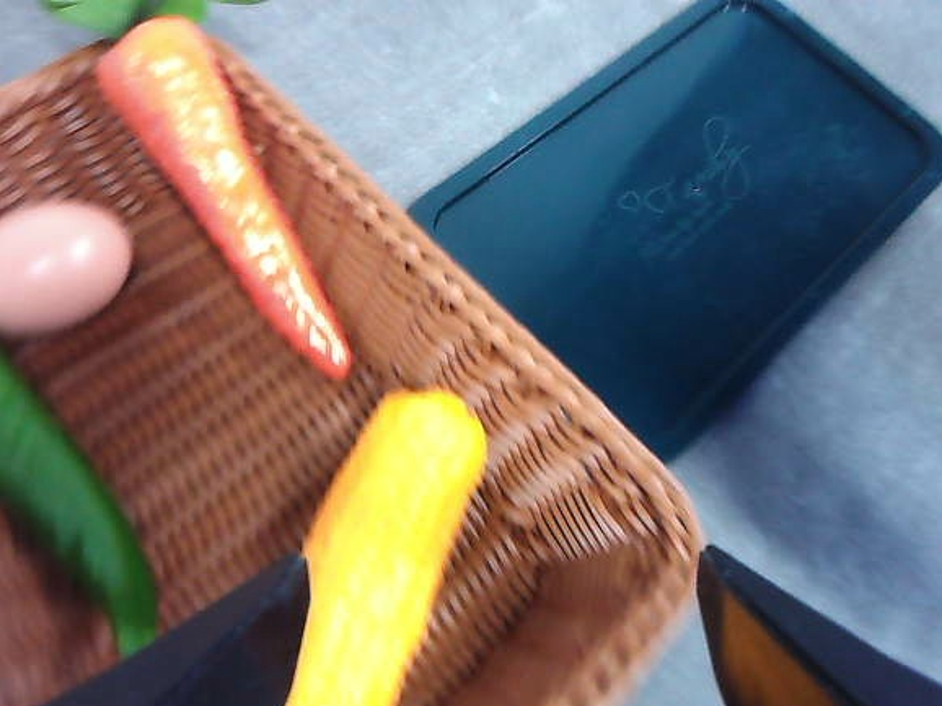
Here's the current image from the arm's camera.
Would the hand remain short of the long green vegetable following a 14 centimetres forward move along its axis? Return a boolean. False
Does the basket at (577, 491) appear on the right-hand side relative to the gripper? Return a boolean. True
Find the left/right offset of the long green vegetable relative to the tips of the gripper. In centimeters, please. Left 14.8 centimetres
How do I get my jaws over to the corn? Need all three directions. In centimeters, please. Left 4.0 centimetres, then down 6.2 centimetres, then forward 9.2 centimetres
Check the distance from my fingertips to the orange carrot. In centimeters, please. Approx. 21.1 centimetres
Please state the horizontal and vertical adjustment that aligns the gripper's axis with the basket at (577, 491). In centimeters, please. Right 2.5 centimetres, then down 5.5 centimetres
